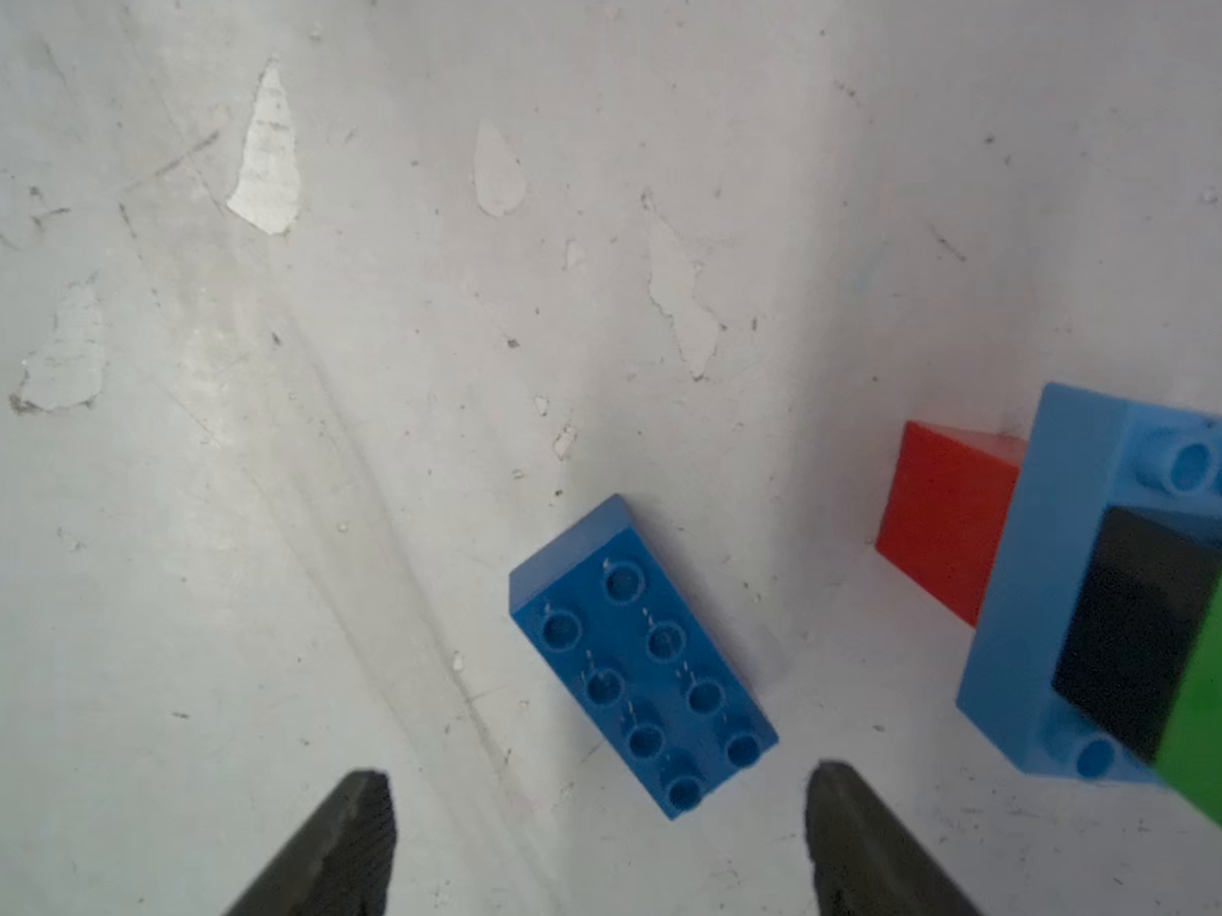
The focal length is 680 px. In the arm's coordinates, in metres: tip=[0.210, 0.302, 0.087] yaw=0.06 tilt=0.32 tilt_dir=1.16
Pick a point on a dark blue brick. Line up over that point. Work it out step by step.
Dark blue brick: pixel (643, 656)
Spot straight below the gripper: (562, 634)
Offset right in the picture ≈ 0.019 m
Offset up in the picture ≈ -0.008 m
Picture right, in the arm's axes = (cos(yaw), sin(yaw)) = (cos(0.06), sin(0.06)) = (0.998, 0.060)
Picture up, in the arm's axes = (-sin(yaw), cos(yaw)) = (-0.060, 0.998)
Move = offset right · picture right + offset up · picture up = 0.019 · (0.998, 0.060) + (-0.008) · (-0.060, 0.998) = (0.019, -0.007) m
Target = tip + move = (0.210, 0.302) + (0.019, -0.007) = (0.229, 0.295) m
Distance to move = √(0.019² + (-0.007)²) = 0.02025 m
Lined up before moving (within 0.02 m)? 0.02025 ≥ 0.02, so no
